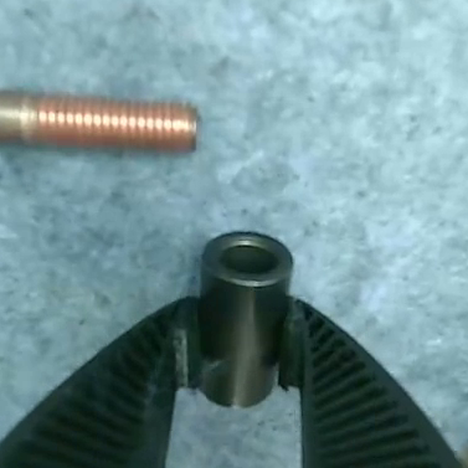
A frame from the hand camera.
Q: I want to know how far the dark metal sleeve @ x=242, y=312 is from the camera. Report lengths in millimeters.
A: Depth: 107 mm.
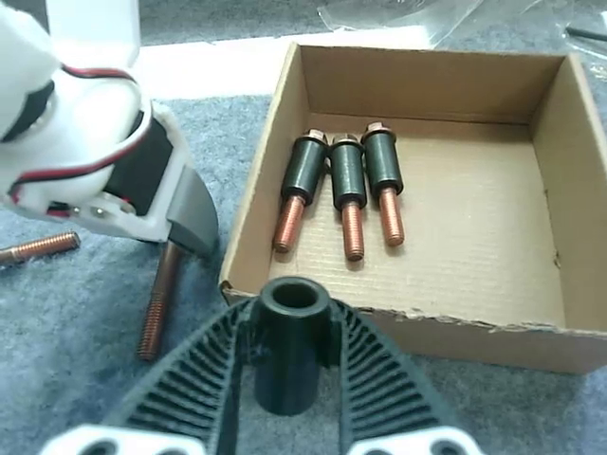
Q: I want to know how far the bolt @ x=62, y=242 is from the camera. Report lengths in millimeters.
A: Depth: 229 mm.
